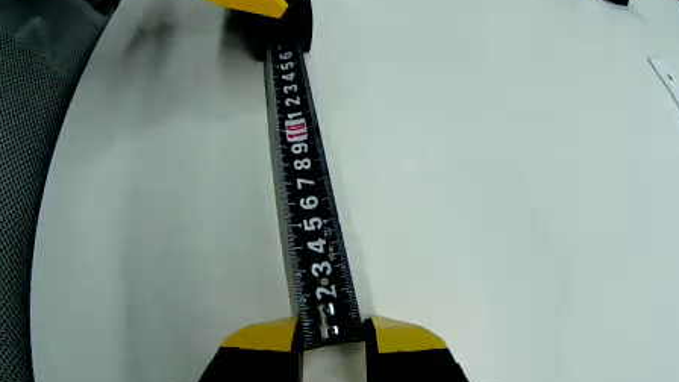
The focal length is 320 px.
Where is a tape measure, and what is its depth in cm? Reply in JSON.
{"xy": [317, 264], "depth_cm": 12.3}
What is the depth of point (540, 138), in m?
0.16
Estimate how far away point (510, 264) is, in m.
0.13
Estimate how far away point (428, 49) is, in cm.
20.3
